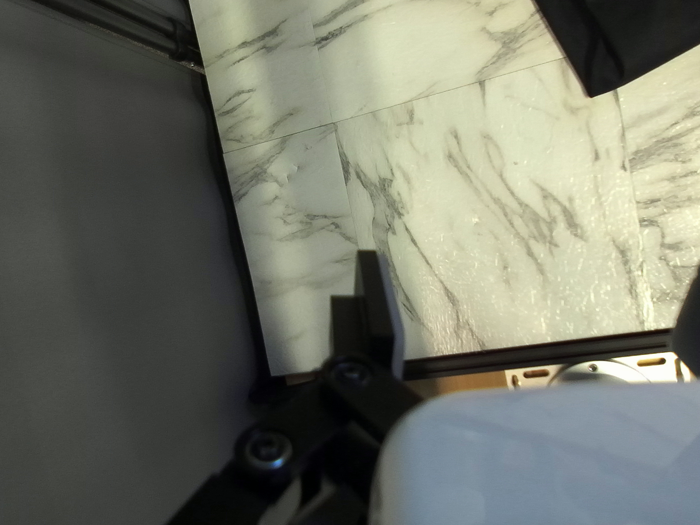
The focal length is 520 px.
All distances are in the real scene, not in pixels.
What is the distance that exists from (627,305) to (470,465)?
1.984ft

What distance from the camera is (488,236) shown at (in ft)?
2.06

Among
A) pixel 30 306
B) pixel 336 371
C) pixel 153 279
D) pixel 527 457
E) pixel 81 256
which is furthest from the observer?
pixel 153 279

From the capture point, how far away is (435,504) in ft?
0.21

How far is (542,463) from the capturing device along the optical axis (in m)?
0.07

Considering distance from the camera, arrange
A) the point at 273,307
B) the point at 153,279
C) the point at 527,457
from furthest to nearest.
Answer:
1. the point at 273,307
2. the point at 153,279
3. the point at 527,457

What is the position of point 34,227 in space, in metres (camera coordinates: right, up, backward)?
(-0.258, 0.028, -0.412)

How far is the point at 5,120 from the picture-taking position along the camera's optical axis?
0.40 meters

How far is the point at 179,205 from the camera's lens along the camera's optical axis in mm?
609

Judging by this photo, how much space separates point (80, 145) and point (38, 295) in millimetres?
154

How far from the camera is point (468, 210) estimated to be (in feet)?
2.06

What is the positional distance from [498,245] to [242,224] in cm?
32.6

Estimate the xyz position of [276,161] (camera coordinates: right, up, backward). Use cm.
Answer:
(-9.6, 13.1, -67.8)

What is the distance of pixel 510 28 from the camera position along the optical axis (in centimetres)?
59.6

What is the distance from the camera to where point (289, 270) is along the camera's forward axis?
2.267ft

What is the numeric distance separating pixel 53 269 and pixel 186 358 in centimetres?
19.1

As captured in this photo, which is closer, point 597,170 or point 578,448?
point 578,448

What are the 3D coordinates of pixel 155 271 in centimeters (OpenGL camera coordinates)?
(-20.7, -1.0, -54.7)

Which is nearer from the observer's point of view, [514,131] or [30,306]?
[30,306]

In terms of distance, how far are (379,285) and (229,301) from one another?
57.9 centimetres

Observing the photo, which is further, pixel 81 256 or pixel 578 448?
pixel 81 256

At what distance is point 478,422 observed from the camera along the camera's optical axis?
2.89 inches

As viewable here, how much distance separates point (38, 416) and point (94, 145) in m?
0.26
